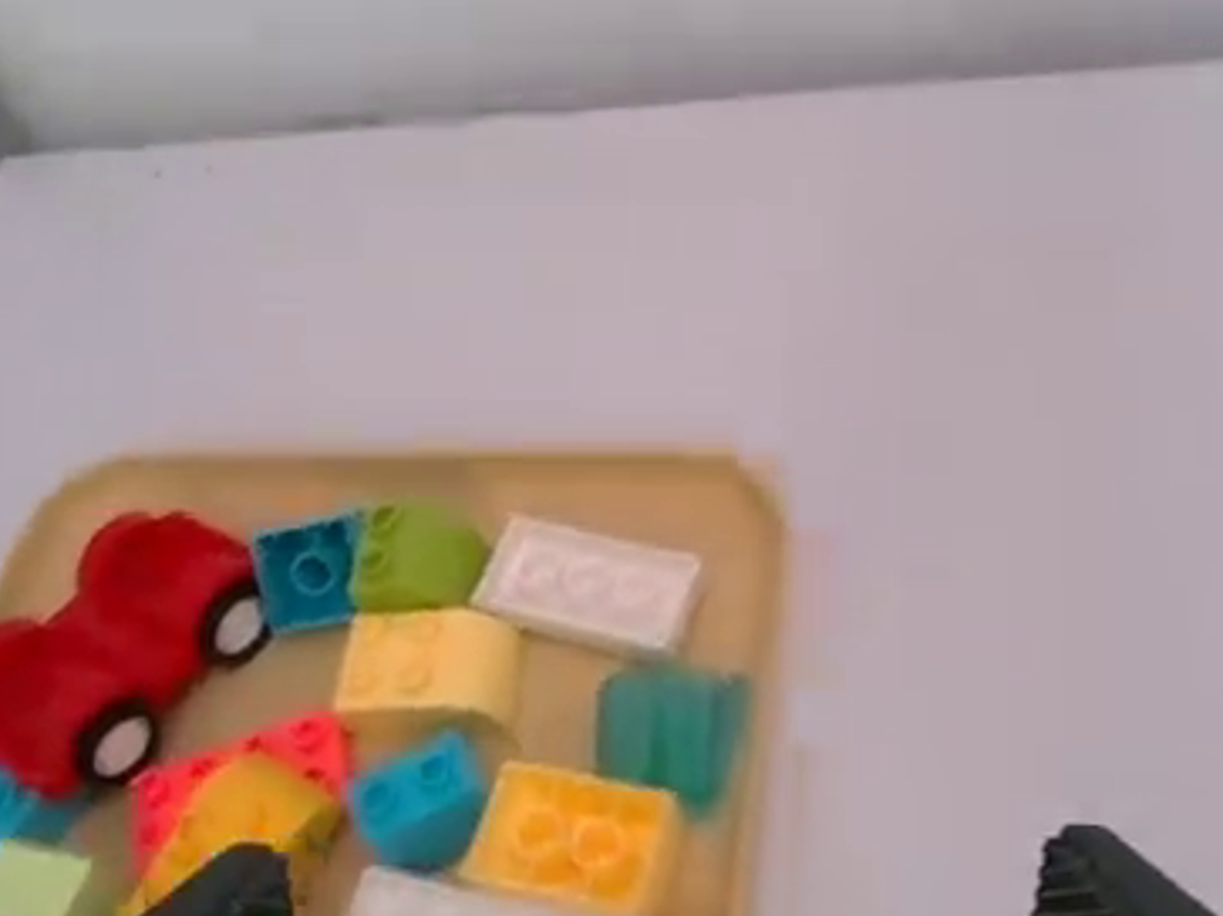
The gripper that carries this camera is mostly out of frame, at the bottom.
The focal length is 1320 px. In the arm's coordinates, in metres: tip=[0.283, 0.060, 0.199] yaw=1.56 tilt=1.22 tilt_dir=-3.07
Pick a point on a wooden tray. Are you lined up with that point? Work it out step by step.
Wooden tray: pixel (732, 496)
Where the gripper would land if lowered straight down: below the image
Gap right in the image ≈ -0.026 m
Gap up in the image ≈ 0.229 m
Image right, in the arm's axes = (cos(yaw), sin(yaw)) = (cos(1.56), sin(1.56)) = (0.011, 1.000)
Image up, in the arm's axes = (-sin(yaw), cos(yaw)) = (-1.000, 0.011)
Move = gap right · image right + gap up · image up = -0.026 · (0.011, 1.000) + 0.229 · (-1.000, 0.011) = (-0.229, -0.023) m
New position = tip + move = (0.283, 0.060) + (-0.229, -0.023) = (0.054, 0.037) m
Length of the move = √((-0.229)² + (-0.023)²) = 0.230 m
Lined up (within 0.02 m)? 0.230 ≥ 0.02, so no
